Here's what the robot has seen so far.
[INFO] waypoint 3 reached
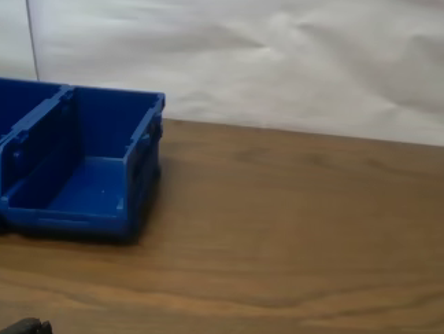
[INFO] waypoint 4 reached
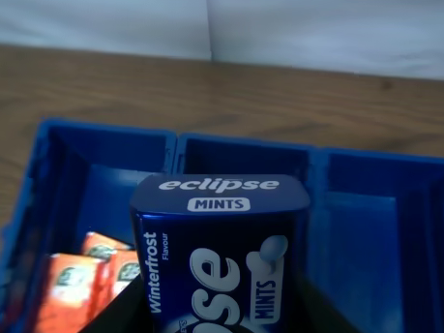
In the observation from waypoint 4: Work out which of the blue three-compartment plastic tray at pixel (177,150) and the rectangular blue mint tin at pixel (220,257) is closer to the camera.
The rectangular blue mint tin.
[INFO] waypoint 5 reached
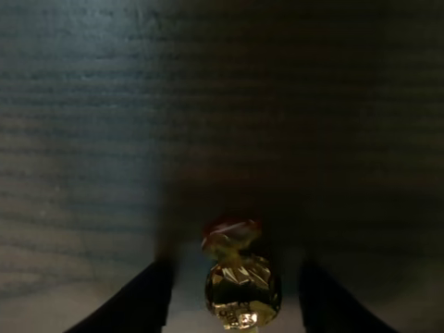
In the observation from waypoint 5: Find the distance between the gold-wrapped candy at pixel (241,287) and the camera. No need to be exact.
8cm.
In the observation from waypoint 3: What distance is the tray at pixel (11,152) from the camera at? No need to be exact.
34cm.
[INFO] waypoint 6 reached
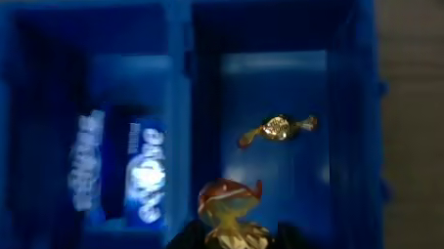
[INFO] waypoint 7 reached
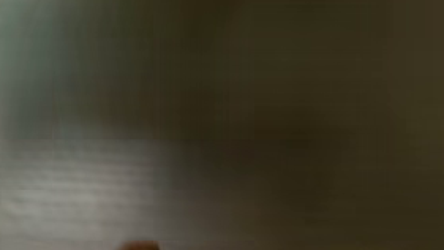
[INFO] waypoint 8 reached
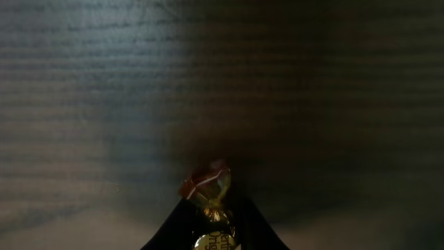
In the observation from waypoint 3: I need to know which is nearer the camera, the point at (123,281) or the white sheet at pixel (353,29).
The point at (123,281).
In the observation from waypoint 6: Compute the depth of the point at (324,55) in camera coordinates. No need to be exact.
27cm.
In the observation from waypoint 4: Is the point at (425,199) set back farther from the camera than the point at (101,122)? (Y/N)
N.
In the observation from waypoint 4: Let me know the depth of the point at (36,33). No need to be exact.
35cm.
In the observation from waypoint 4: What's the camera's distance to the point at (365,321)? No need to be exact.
27cm.
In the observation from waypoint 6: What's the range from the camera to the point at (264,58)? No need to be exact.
28cm.
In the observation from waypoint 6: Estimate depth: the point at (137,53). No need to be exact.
30cm.
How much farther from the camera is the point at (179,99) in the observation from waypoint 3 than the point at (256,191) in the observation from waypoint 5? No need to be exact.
49cm.
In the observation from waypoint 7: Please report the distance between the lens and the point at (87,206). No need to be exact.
24cm.
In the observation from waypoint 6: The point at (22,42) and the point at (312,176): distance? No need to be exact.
25cm.
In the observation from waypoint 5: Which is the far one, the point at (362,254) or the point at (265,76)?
The point at (362,254).
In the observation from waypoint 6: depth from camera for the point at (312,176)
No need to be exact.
26cm.
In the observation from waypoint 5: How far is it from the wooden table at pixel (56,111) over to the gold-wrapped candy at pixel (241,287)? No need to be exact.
7cm.
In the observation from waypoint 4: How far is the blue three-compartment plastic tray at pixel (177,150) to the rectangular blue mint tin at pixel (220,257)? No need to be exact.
20cm.
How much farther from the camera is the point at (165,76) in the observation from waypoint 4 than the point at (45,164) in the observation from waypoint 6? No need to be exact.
8cm.
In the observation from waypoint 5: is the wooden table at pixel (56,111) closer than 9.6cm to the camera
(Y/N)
Y.
